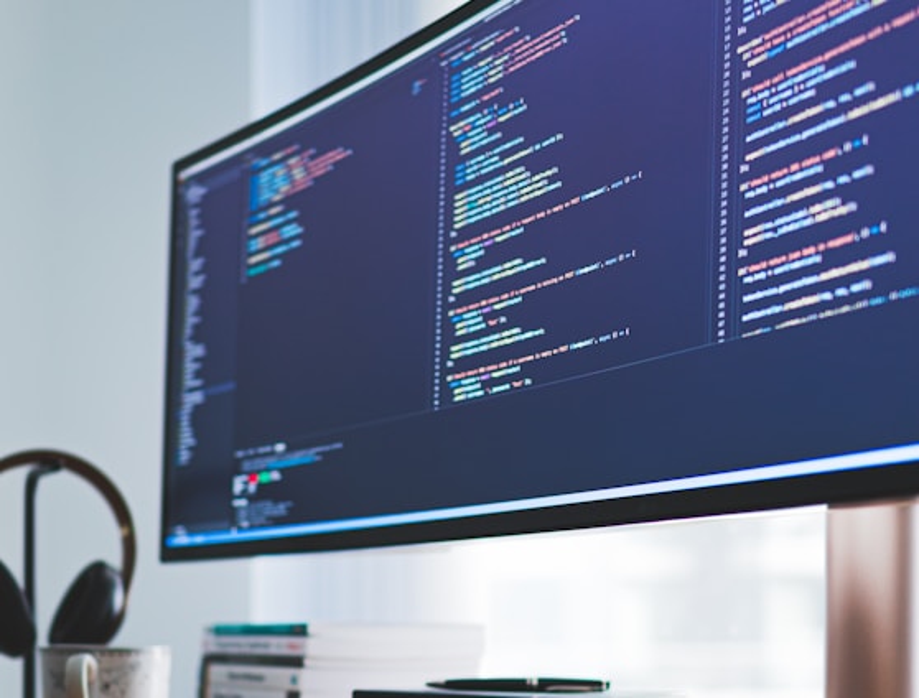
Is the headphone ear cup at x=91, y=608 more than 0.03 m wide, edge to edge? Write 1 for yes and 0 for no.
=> 1
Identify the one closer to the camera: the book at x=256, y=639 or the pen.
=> The pen.
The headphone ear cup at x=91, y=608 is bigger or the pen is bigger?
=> The pen.
